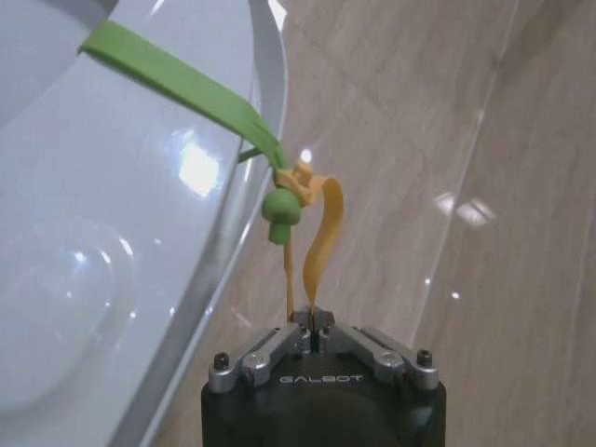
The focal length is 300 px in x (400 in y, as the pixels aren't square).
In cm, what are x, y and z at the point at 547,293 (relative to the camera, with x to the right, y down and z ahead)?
(29.4, 5.5, 35.7)

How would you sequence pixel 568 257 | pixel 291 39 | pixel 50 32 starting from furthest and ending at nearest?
pixel 291 39 > pixel 568 257 > pixel 50 32

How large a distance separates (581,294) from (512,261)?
10.6cm

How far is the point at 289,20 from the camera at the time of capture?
0.640 meters

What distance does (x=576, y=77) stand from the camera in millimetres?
484

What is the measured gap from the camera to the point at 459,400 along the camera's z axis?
0.393 metres

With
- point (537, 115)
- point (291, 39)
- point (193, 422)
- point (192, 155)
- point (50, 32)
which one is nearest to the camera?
point (192, 155)

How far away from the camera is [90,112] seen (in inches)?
4.58

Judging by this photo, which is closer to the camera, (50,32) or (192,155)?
(192,155)

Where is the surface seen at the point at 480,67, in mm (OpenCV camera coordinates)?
(443, -303, 739)

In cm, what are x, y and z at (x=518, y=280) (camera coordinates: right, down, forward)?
(29.2, 4.9, 40.2)

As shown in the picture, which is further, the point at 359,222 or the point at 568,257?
the point at 359,222

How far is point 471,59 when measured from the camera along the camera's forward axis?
29.08 inches

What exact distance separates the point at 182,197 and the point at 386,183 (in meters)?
0.546

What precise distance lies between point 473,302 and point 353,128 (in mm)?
329

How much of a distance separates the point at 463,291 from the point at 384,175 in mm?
225

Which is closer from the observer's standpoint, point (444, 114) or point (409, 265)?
point (409, 265)

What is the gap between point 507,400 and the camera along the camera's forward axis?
338 mm

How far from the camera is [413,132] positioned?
2.221ft

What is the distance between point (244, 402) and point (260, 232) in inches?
15.72

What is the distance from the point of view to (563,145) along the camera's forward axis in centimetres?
44.2

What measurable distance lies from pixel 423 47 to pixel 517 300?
0.506 metres

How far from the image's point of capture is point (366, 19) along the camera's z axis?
68.1cm
